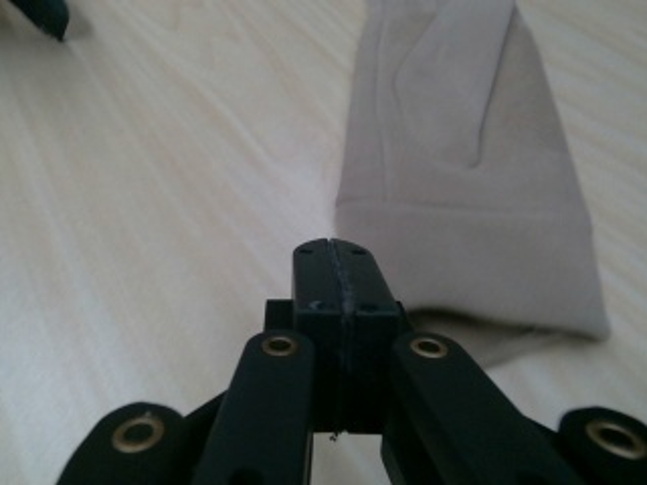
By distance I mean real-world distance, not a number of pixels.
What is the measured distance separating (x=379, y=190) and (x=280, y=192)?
39mm

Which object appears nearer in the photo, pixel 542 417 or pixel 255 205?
pixel 542 417

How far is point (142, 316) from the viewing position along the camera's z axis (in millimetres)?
148

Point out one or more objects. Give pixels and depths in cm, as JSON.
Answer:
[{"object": "glove", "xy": [464, 170], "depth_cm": 18.3}]

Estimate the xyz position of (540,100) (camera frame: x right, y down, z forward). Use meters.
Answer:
(0.096, -0.063, 0.203)

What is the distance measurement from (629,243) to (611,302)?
0.03 metres

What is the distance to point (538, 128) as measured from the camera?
0.20m

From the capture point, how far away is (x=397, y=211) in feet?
0.56

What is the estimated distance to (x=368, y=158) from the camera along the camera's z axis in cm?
18.5

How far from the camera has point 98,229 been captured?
16.5cm

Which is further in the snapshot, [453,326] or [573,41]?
[573,41]

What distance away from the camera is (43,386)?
13.5cm

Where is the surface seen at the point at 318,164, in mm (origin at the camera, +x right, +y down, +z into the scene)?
(-2, -32, 183)

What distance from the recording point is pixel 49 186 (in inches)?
6.90

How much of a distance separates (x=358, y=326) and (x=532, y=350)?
97 millimetres

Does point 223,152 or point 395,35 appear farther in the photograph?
point 395,35

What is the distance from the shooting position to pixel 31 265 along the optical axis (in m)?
0.16

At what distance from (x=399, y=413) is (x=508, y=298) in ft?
0.33
